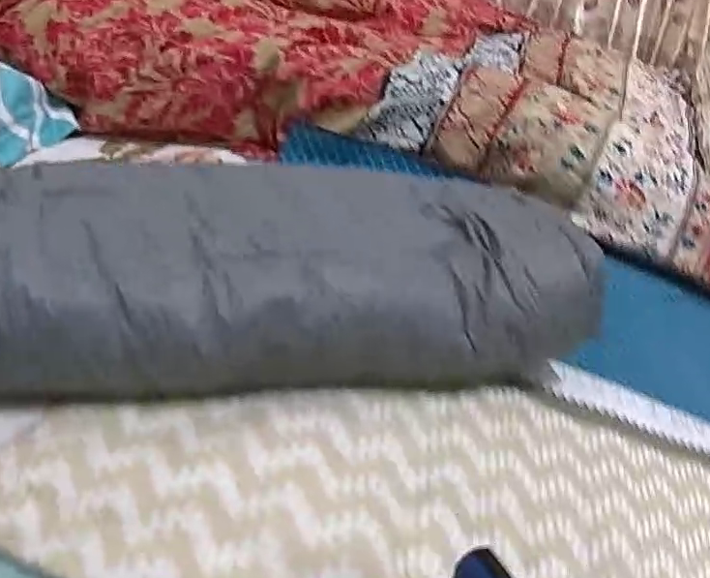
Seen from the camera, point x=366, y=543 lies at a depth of 281 mm.
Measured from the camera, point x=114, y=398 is 341 mm away.
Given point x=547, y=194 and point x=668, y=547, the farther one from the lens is point x=547, y=194.
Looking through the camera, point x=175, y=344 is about 327 mm away.
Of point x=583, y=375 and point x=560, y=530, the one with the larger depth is point x=583, y=375.
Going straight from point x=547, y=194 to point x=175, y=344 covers 523 mm.
